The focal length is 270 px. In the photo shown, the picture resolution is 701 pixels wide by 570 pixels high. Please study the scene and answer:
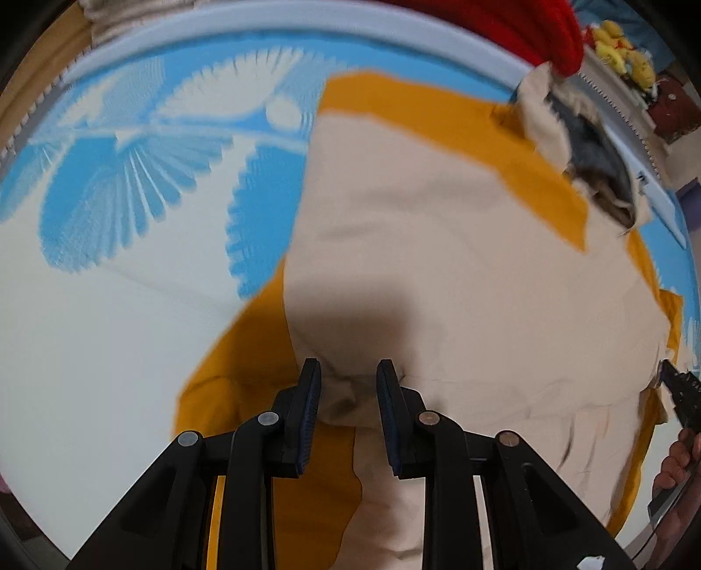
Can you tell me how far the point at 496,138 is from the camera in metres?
0.17

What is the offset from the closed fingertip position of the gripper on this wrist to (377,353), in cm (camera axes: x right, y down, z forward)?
(1.4, -0.6, 0.5)

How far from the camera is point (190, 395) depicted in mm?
123

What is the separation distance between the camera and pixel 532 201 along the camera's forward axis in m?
0.17

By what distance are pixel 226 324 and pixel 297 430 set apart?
3.81 inches

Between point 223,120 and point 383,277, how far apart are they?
0.20 meters

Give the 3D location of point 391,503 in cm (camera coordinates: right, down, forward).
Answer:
(2.4, 12.1, 12.3)

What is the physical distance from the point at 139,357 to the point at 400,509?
0.19 m

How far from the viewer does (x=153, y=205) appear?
0.16m

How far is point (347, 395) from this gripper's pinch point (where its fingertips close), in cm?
1.7

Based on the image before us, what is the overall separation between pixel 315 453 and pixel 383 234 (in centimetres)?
12.5

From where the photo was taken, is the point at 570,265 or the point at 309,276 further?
the point at 570,265

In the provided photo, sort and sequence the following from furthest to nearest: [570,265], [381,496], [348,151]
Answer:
[570,265]
[348,151]
[381,496]

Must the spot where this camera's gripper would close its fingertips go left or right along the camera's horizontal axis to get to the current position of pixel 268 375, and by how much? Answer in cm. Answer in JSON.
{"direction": "left", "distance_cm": 4.2}

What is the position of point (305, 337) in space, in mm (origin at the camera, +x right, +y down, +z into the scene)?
(-23, 20, 135)

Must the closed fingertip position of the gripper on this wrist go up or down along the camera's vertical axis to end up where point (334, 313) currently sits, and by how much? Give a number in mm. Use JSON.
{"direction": "up", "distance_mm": 26}

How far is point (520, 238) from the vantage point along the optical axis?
16.7cm

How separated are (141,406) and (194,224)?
0.422 ft

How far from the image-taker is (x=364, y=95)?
0.17 meters

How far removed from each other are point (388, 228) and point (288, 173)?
89 millimetres

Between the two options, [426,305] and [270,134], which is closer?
[426,305]

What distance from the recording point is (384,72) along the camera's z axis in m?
0.22

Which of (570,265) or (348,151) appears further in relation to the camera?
(570,265)

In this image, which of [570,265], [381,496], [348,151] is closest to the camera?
[381,496]

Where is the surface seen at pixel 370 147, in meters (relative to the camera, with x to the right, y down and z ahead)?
(0.013, -0.094, 0.152)

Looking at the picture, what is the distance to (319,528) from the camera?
0.12 metres

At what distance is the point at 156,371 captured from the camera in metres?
0.14
